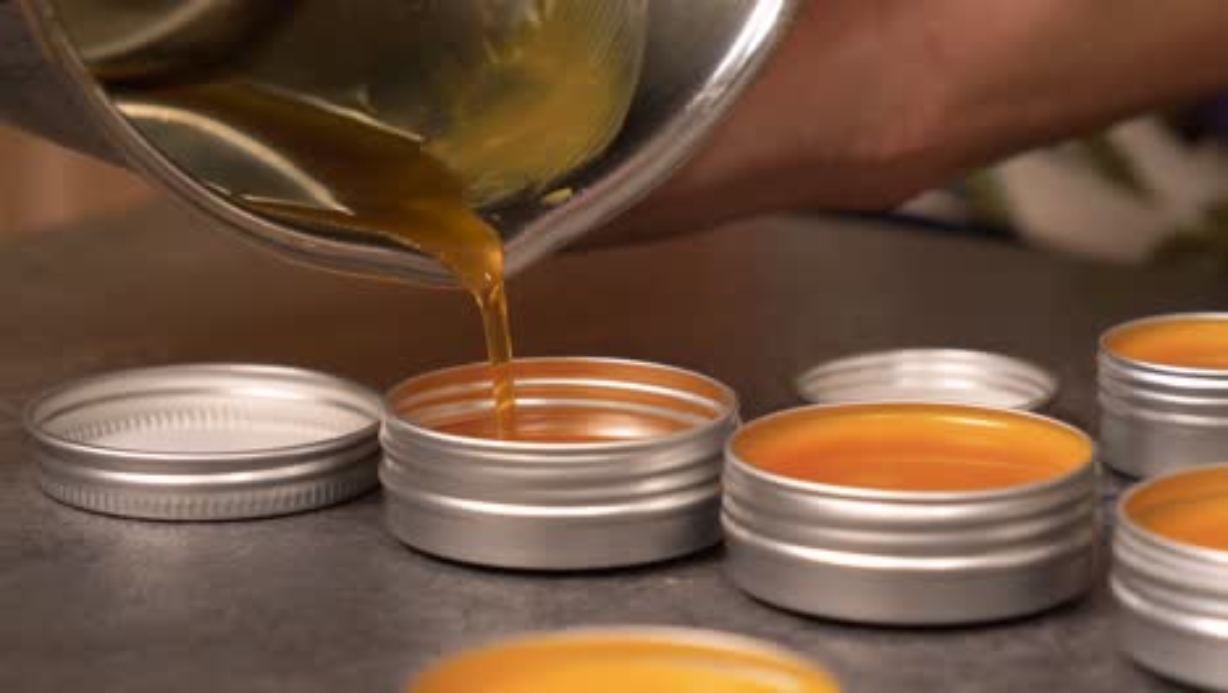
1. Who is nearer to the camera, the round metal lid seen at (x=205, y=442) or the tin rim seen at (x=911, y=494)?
The tin rim
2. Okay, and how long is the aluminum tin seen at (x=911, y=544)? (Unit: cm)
6.5 centimeters
